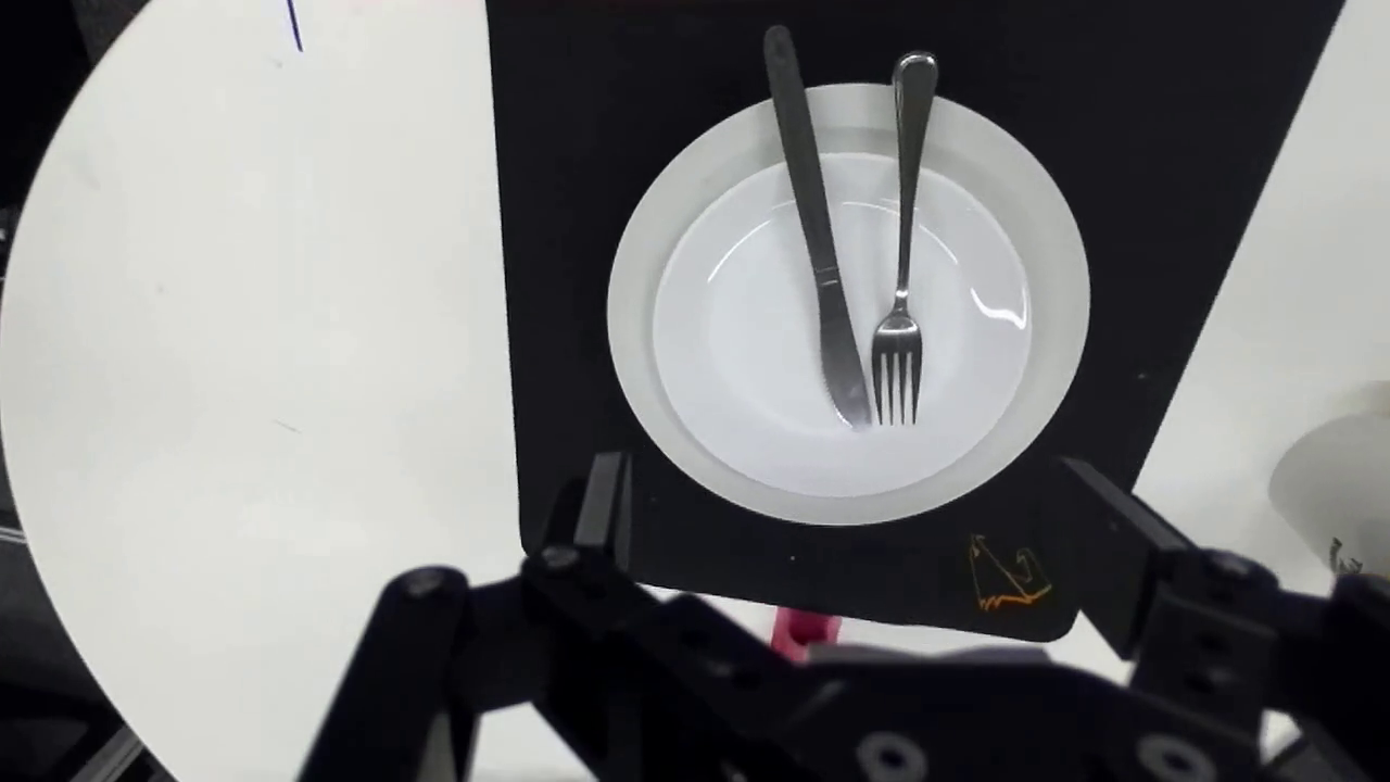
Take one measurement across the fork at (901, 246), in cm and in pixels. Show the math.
Actual size: about 18.5 cm
Opposite edges: (892, 422), (913, 52)
Size in pixels = sqrt((913 - 892)^2 + (422 - 52)^2) = 371 px
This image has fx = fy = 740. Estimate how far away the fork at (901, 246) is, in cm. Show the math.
Depth = focal length * actual size / size in pixels = 740 * 18.5 / 371 = 36.9 cm
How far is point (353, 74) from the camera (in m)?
0.383
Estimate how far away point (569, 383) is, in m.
0.448
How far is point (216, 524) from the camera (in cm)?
54.9
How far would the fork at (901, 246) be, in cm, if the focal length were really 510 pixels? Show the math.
Depth = focal length * actual size / size in pixels = 510 * 18.5 / 371 = 25.4 cm
